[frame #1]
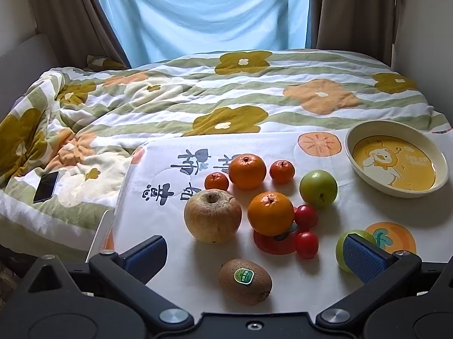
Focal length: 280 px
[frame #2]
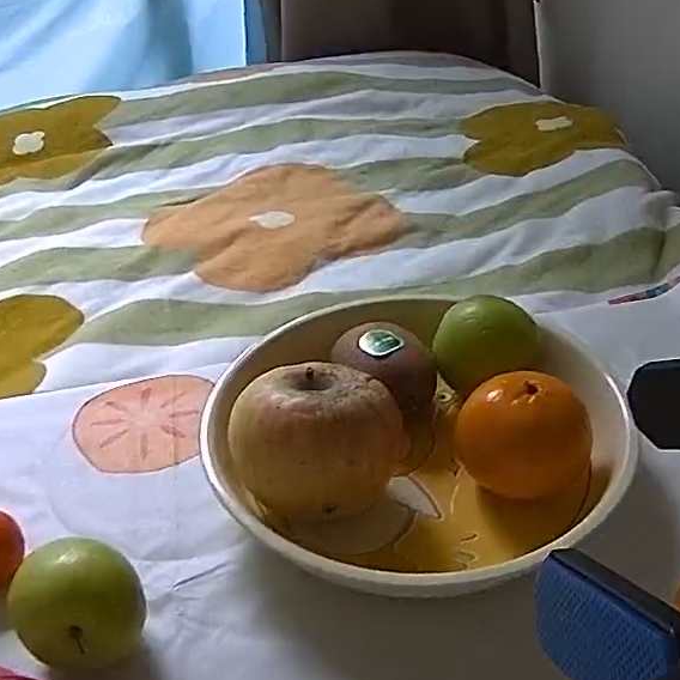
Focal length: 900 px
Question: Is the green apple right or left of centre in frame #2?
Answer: left

